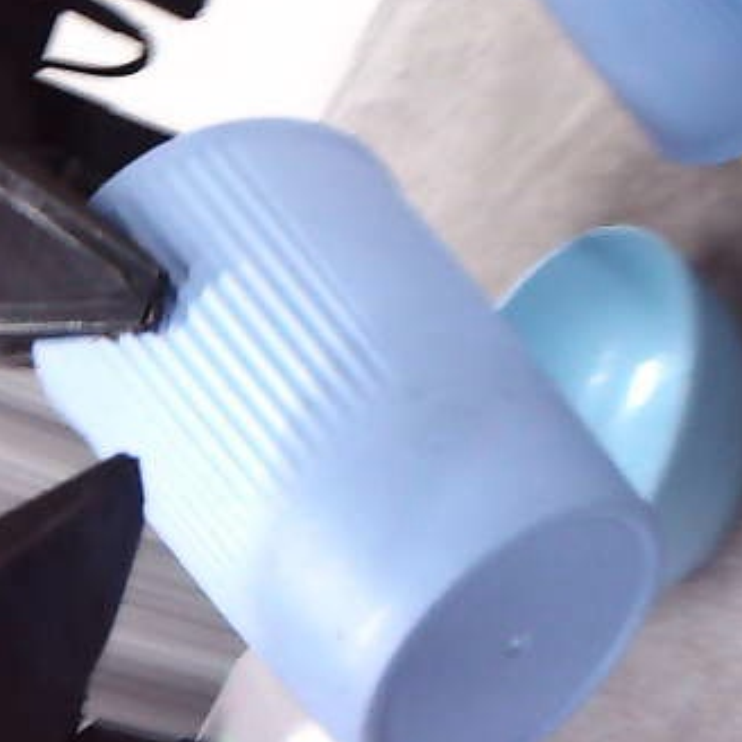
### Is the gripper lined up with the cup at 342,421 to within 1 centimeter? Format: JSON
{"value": false}

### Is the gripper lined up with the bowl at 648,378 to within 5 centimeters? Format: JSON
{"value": false}

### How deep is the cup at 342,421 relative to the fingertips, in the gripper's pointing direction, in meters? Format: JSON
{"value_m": 0.042}

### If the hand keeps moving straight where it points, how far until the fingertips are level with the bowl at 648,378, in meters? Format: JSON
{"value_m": 0.196}

